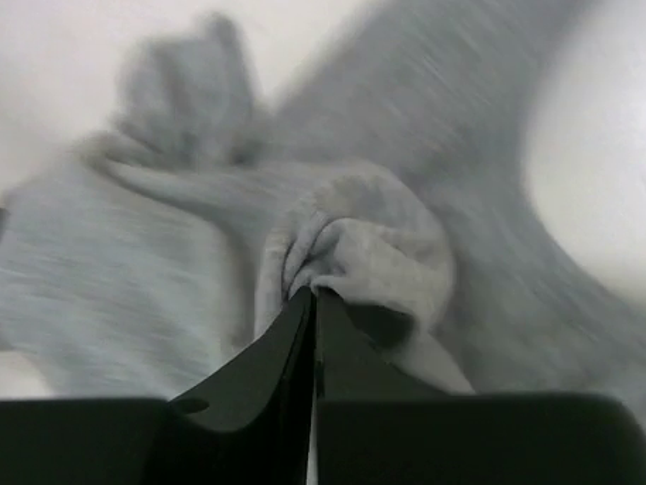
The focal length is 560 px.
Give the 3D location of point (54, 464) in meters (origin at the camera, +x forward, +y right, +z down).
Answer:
(0.032, -0.015, 0.013)

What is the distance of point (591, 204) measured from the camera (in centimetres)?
16.4

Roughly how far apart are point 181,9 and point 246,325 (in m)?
0.15

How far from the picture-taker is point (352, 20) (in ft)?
0.67

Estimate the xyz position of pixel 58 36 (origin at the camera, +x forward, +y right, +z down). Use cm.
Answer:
(30.0, -14.4, -11.2)

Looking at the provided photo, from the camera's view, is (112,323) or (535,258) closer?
(535,258)

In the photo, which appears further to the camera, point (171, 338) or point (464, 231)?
point (171, 338)

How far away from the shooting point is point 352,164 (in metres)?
0.20

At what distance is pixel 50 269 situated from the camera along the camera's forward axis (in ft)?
0.74

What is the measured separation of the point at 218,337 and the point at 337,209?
0.07 m

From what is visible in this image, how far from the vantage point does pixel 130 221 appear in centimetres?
22.0

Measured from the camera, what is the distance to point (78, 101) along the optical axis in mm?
292

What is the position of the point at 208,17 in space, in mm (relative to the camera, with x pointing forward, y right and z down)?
(241, -50, -99)

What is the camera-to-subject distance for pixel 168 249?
8.47 inches

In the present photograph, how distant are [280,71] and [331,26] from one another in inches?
1.09

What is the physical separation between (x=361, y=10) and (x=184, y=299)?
0.13 meters

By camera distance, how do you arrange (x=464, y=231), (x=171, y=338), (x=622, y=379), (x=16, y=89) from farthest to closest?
(x=16, y=89) > (x=171, y=338) > (x=464, y=231) > (x=622, y=379)

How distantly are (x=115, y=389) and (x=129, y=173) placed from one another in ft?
0.28

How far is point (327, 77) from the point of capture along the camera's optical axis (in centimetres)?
21.1

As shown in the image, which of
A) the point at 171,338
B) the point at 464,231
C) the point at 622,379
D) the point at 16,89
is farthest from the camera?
the point at 16,89

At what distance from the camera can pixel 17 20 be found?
321mm

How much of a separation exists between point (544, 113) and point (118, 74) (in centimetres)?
20.5

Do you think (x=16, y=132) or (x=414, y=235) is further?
(x=16, y=132)
